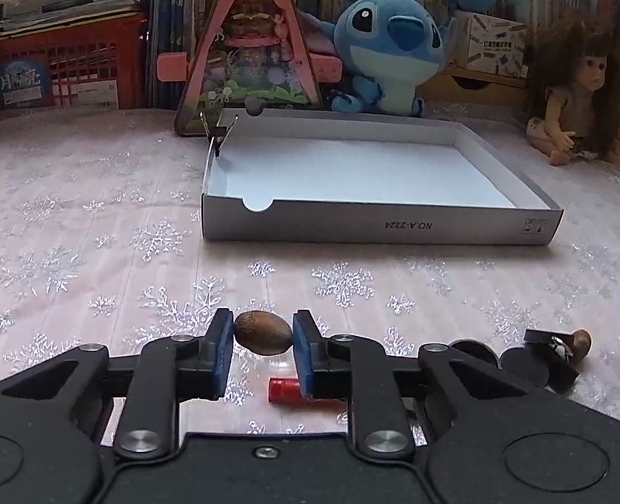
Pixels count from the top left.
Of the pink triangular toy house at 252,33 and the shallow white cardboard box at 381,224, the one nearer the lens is the shallow white cardboard box.
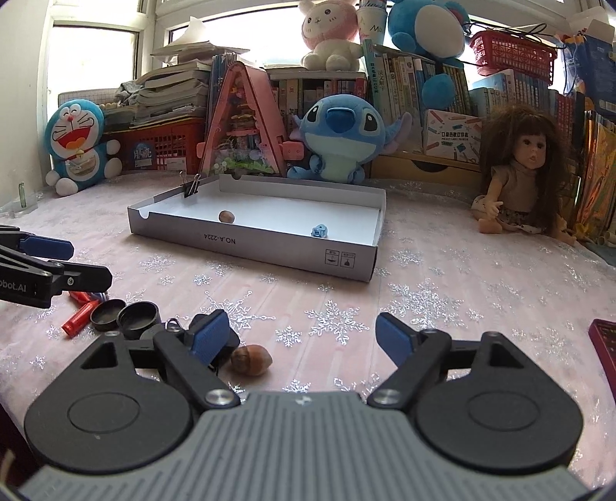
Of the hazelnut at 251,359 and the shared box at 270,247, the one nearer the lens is the hazelnut.
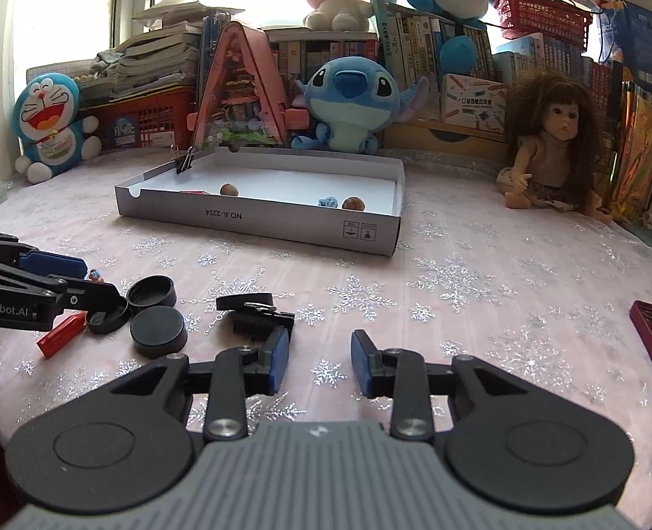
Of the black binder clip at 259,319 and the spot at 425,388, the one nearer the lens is the spot at 425,388.
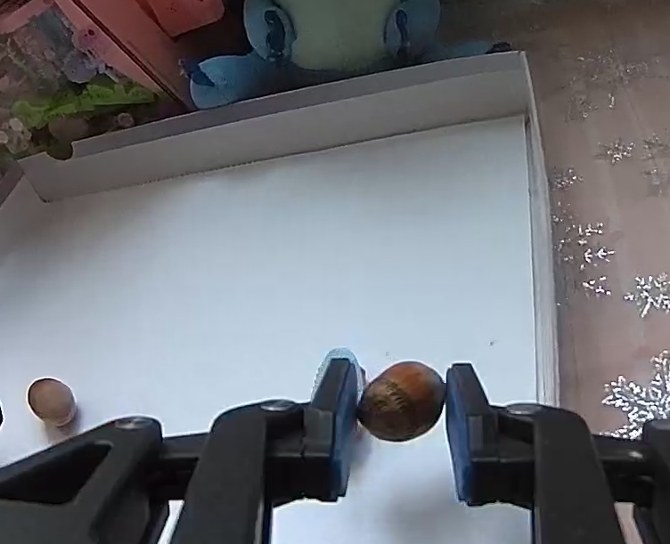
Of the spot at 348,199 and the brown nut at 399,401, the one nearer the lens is the brown nut at 399,401.
